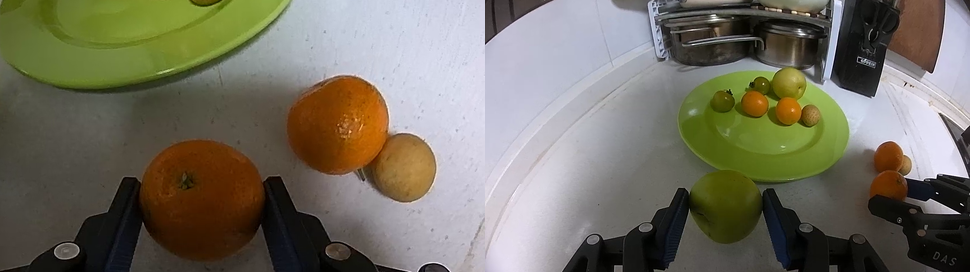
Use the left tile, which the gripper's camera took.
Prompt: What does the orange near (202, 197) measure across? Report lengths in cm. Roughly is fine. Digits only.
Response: 4

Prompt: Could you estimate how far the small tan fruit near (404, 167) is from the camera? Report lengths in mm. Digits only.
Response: 112

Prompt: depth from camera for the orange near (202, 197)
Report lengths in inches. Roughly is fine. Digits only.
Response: 4

